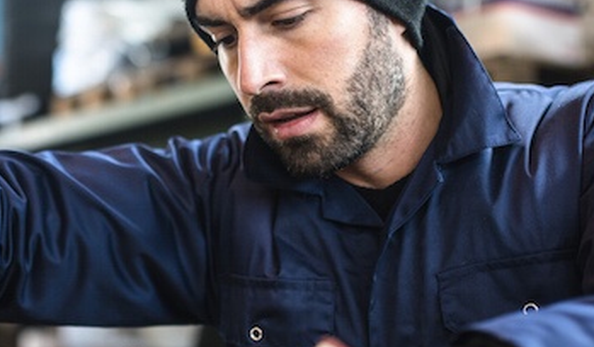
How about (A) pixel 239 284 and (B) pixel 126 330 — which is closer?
(A) pixel 239 284

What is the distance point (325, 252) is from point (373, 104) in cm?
27

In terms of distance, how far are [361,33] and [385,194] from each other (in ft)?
0.99

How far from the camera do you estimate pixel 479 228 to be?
1.68 meters

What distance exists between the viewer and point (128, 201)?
195cm

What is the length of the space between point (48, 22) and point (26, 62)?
0.80 ft

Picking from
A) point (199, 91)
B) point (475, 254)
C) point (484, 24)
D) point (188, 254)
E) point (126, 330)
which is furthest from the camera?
point (126, 330)

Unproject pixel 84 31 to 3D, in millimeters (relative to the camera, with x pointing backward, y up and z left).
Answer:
(-4525, 639, 956)

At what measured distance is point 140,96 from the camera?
413 centimetres

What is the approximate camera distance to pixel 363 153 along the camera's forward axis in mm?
1807

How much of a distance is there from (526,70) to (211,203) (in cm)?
138

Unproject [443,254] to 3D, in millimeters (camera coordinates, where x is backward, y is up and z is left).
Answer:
(-1692, -133, -241)

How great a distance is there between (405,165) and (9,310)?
797 mm

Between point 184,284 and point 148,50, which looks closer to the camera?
point 184,284

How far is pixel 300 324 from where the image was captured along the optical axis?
5.75 ft

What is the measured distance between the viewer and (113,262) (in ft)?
6.40

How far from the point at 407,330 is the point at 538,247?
9.8 inches

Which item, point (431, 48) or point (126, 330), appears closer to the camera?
point (431, 48)

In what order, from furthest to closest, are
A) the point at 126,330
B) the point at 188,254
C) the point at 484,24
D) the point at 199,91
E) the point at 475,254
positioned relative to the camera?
the point at 126,330
the point at 199,91
the point at 484,24
the point at 188,254
the point at 475,254

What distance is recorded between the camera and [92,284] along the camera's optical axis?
194cm

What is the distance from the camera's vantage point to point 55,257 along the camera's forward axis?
6.18 feet

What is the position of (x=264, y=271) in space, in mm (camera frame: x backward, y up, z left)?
(-1811, -175, 58)

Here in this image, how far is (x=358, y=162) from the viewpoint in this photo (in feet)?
6.13
